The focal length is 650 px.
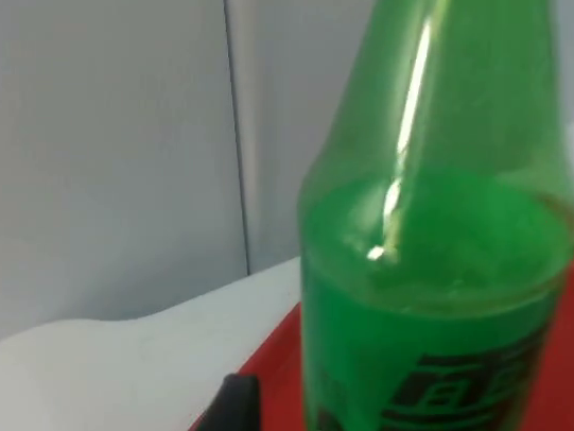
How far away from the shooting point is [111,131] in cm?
34.3

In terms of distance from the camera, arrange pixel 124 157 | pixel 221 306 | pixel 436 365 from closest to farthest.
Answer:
pixel 436 365
pixel 124 157
pixel 221 306

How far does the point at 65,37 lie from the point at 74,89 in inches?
1.00

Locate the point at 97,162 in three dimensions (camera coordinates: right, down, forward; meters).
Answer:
(-0.101, -0.028, 0.347)

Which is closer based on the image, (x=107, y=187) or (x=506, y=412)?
(x=506, y=412)

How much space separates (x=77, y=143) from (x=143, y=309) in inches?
4.74

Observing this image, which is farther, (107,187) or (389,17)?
(389,17)

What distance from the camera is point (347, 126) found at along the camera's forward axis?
16.92 inches

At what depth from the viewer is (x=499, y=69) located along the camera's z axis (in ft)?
1.55

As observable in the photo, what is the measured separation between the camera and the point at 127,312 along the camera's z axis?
400 millimetres

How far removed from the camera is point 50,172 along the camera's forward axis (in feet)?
1.10

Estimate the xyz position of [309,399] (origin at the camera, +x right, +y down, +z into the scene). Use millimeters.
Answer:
(6, 47, 165)

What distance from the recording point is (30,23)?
0.30m

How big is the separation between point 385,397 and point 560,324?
252 mm

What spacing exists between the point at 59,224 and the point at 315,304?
9.55 inches

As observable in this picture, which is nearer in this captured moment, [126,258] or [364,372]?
[364,372]

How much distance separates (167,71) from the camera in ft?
1.13

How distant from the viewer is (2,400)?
0.32m

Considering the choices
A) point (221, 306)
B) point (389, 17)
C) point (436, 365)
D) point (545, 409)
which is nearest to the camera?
point (436, 365)

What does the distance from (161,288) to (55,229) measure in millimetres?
83

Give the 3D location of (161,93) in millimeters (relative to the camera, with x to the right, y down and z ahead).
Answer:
(-67, -65, 349)

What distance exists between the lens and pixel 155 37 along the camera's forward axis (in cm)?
33.3

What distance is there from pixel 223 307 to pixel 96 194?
3.80 inches
